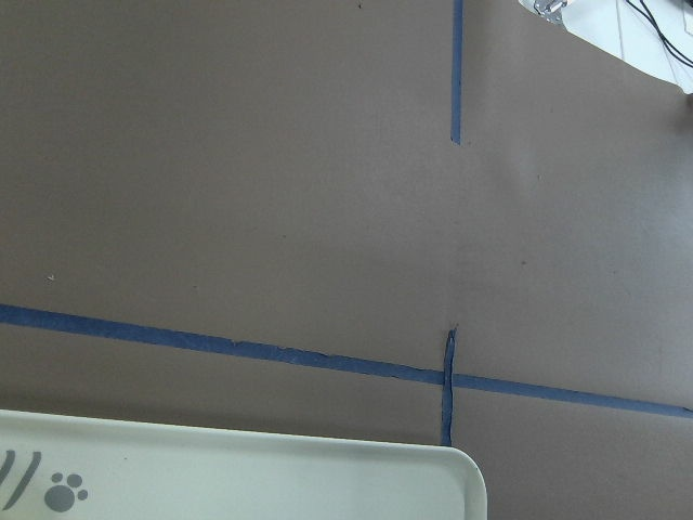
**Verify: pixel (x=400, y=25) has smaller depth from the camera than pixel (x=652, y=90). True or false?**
True

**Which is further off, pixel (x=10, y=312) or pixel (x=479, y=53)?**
Pixel (x=479, y=53) is more distant.

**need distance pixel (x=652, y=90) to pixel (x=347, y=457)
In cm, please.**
Estimated: 57.5 cm.

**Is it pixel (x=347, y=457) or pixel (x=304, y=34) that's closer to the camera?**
Pixel (x=347, y=457) is nearer.

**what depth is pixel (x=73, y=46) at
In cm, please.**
Close to 31.9 cm.

